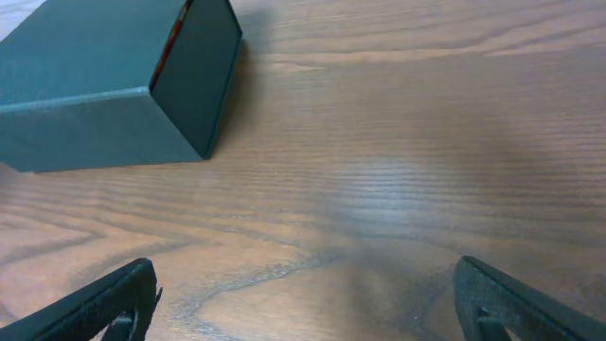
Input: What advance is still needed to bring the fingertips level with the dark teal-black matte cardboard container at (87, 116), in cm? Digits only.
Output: 14.5
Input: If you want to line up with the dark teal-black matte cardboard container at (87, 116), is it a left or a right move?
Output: left
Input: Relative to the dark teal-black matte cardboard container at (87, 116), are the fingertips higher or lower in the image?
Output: lower
